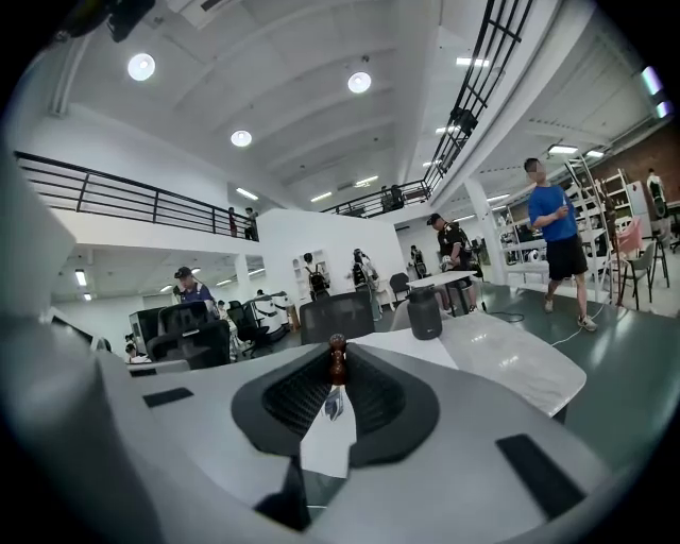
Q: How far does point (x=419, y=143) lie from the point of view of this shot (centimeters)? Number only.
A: 379.0
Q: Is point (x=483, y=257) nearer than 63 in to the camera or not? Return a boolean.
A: False
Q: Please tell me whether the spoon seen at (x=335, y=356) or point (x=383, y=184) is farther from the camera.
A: point (x=383, y=184)
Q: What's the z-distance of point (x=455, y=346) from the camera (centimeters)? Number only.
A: 45.4
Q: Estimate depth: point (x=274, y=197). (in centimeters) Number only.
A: 516.9
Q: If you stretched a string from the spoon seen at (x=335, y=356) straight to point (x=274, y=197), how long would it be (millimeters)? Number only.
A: 6193
